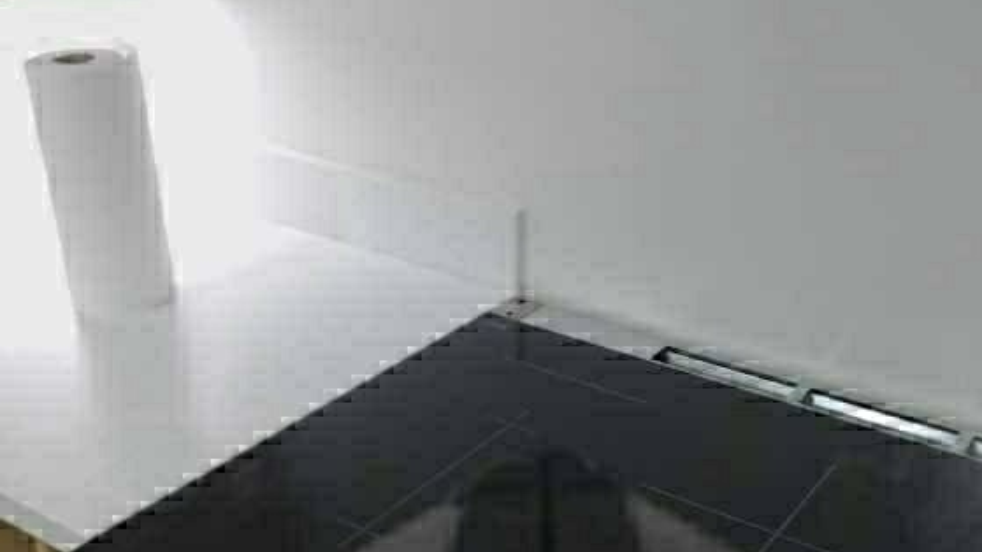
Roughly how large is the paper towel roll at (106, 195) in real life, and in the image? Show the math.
Real size: about 26.3 cm
Opposite edges: (79, 50), (129, 310)
Size in the image = sqrt((129 - 79)^2 + (310 - 50)^2) = 265 px
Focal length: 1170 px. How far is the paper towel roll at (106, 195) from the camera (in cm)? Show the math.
Depth = focal length * real size / size in the image = 1170 * 26.3 / 265 = 116.1 cm
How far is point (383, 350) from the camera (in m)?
1.18
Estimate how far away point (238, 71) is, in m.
1.41
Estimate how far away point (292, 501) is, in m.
0.93
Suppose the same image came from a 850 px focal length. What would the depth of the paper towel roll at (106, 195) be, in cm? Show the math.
Depth = focal length * real size / size in the image = 850 * 26.3 / 265 = 84.4 cm
